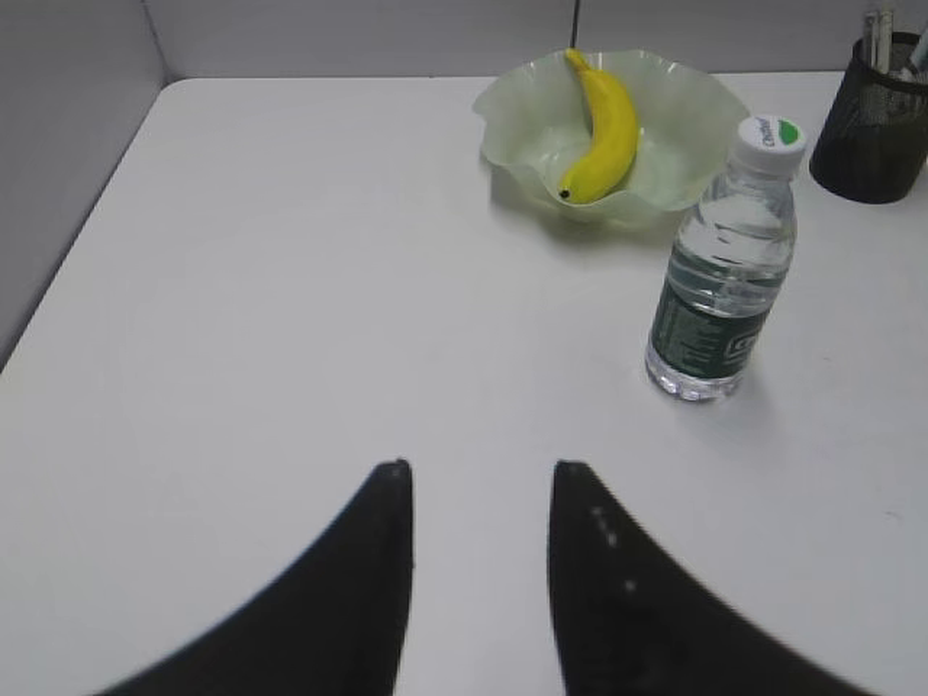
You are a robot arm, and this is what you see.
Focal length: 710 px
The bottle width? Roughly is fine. 55 millimetres
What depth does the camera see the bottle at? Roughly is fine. 349 millimetres
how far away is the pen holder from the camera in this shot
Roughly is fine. 538 millimetres
